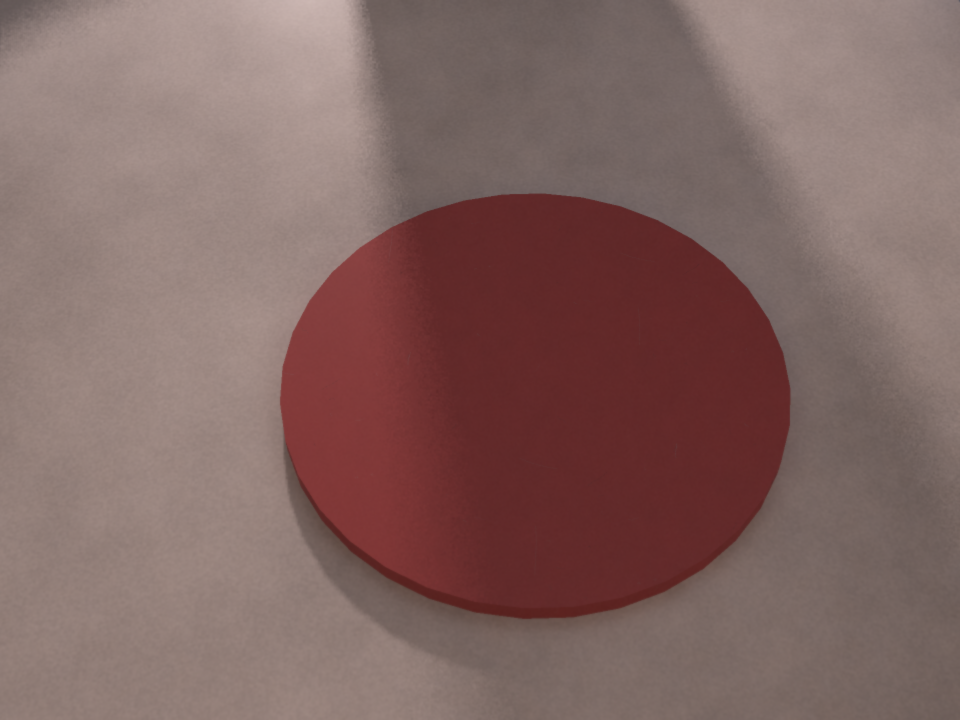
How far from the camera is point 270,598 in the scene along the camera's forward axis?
0.23m

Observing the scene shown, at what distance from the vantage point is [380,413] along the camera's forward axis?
0.25 meters

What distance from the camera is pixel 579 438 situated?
245mm

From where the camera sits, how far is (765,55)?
31.3 cm

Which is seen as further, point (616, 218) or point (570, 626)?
point (616, 218)

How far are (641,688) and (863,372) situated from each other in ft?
0.26

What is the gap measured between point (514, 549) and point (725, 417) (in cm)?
4.8

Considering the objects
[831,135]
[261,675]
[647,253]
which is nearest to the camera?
[261,675]

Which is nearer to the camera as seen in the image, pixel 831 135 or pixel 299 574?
pixel 299 574

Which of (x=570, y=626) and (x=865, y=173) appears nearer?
(x=570, y=626)

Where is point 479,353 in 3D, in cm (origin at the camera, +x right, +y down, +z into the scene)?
(0.0, -0.1, 25.7)

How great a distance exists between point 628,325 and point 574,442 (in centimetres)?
2.9

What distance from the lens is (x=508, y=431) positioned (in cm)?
24.6

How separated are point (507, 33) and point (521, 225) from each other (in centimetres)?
6.5

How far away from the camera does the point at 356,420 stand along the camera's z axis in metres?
0.25

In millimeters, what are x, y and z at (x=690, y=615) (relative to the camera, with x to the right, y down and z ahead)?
(36, 43, 228)

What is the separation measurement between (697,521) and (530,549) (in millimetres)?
30

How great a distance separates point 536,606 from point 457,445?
35mm

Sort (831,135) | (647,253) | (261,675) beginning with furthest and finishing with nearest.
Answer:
(831,135) > (647,253) > (261,675)

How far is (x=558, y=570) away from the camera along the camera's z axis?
9.02 inches

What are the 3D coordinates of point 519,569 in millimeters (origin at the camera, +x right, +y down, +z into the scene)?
(7, 36, 229)

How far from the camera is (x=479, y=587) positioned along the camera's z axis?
227 millimetres

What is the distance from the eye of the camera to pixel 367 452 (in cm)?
24.4
